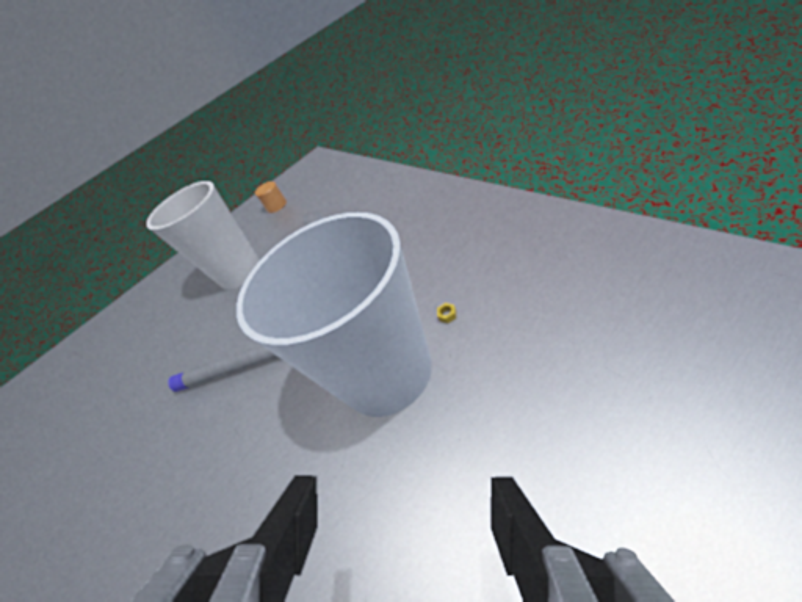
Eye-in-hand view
| fingertip-to-nut distance | 6.7 inches |
| forward reach from the gripper tips to the marker | 7.2 inches |
| gripper-frame vertical shift to the cylinder | 6.9 inches up |
| pixel column 664, row 519 horizontal side vs hand | right |
| end effector advance needed to reach the cup seen at column 205, row 234 | 9.1 inches |
